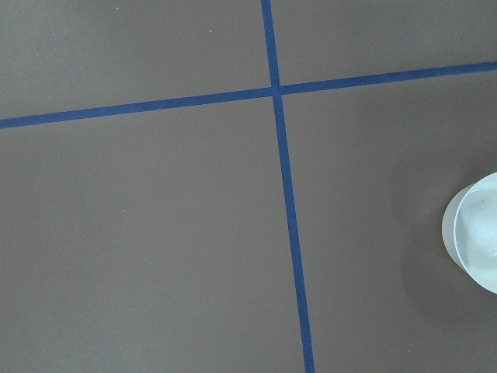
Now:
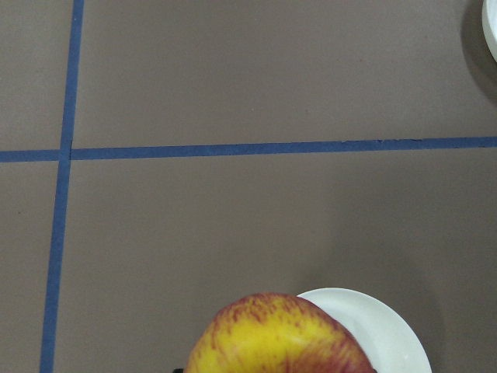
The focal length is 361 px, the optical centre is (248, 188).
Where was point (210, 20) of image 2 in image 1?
out of view
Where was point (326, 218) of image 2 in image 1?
[486, 125]
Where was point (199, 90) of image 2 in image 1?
[378, 31]
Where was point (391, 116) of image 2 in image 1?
out of view
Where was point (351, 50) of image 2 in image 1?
out of view
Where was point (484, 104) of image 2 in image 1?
out of view
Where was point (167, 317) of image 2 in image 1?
[378, 205]
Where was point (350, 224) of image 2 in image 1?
out of view
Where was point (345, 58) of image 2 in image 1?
out of view
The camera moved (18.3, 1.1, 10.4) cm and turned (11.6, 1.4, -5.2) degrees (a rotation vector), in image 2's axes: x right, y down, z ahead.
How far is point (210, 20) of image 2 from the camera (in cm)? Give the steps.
Same point in image 1: out of view, so can't triangulate
Depth ≈ 32.8 cm
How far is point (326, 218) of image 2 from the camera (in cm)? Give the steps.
Same point in image 1: (486, 125)
Lens distortion: small
Corrected for the turn = (486, 125) rotated by (-11.6, -1.4, 5.2) degrees = (473, 220)
Parallax in x = 473 - 326 = 147 px
Pixels from centre = 473 - 248 = 225 px
Depth = (focal length * move right - pixels from centre * move ahead) / parallax = (361 * 18.3 - 225 * 10.4) / 147 = (6606.3 - 2340) / 147 = 4266.3 / 147 = 29.0 cm
